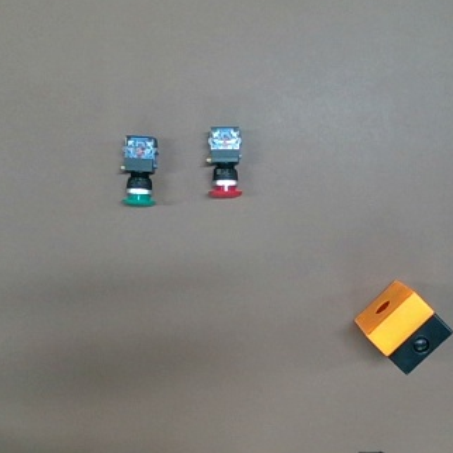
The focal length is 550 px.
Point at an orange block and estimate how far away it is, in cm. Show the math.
Position in the image: (394, 315)
Opposite edges: (369, 339), (417, 294)
Size in the image = sqrt((417 - 369)**2 + (339 - 294)**2) = 66 px
Physical size ~ 7.2 cm
Distance from the camera = focal length * physical size / size in the image = 550 * 7.2 / 66 = 60.0 cm
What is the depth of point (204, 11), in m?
0.62
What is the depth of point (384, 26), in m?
0.62
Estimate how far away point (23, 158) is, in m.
0.65
